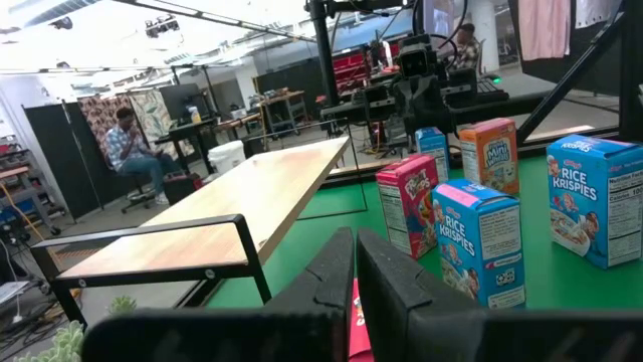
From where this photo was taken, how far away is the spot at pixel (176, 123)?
3963 millimetres

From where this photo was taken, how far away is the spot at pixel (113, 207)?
4748 millimetres

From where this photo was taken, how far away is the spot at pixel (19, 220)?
3317 millimetres

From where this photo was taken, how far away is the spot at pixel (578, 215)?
346 millimetres

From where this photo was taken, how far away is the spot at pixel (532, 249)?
392 millimetres

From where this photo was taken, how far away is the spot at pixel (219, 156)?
3847 millimetres

